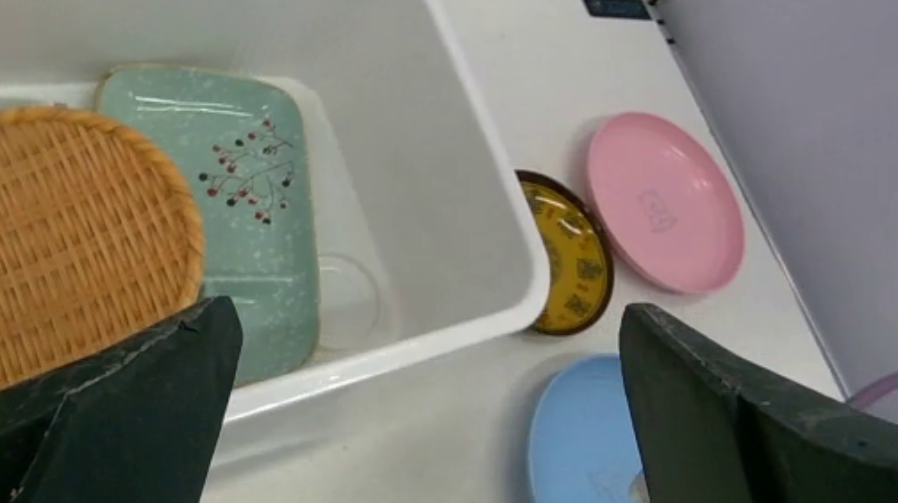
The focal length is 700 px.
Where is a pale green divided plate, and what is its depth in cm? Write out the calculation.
Pixel: (243, 206)
Edges: (177, 69), (317, 345)
Span in the image = sqrt((317 - 177)**2 + (345 - 69)**2) = 309 px
True span ~ 21.0 cm
Depth = focal length * true span / span in the image = 700 * 21.0 / 309 = 47.6 cm
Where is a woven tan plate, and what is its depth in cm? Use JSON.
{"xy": [36, 250], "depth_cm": 36.6}
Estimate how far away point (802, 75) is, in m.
0.778
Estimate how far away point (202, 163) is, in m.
0.463
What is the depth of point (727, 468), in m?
0.091
